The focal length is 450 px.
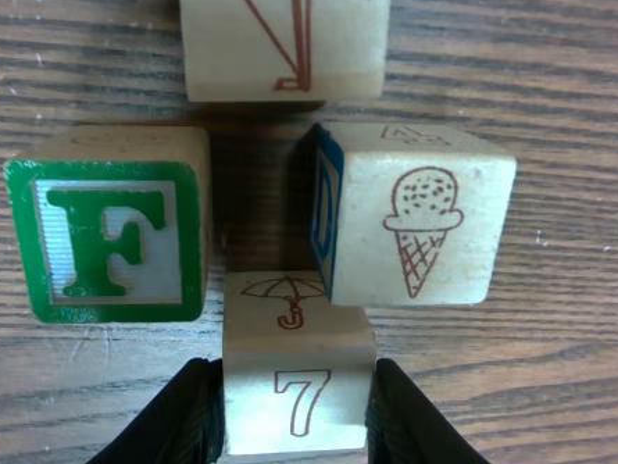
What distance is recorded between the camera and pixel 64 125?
9.3cm

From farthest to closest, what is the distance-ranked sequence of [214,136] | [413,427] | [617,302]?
[617,302]
[214,136]
[413,427]

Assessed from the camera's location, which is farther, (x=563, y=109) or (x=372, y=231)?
(x=563, y=109)

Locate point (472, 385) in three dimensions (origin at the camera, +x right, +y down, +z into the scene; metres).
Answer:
(0.048, 0.045, 0.137)

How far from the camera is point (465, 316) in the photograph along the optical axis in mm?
126

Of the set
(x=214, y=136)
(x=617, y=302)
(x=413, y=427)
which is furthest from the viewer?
(x=617, y=302)

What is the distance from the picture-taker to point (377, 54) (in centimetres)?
6.8

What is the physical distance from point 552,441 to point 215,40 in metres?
0.16

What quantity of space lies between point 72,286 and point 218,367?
3.4 cm

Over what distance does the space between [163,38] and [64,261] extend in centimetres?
4.9

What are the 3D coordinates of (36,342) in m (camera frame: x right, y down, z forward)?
(-0.070, 0.029, 0.112)

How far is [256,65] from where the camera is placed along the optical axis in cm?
6.6

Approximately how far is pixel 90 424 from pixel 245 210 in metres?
0.08

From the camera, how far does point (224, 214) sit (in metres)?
0.11

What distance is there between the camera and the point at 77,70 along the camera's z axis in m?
0.09

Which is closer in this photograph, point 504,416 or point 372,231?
point 372,231

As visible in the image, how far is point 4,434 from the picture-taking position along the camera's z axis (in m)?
0.12

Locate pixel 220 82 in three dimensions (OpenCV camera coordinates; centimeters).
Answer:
(-1.3, -2.2, 6.6)

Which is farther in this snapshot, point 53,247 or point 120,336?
point 120,336

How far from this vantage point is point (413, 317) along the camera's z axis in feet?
0.41

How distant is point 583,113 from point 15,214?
12.0 centimetres

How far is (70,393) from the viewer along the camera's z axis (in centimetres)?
11.9

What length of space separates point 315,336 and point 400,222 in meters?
0.03
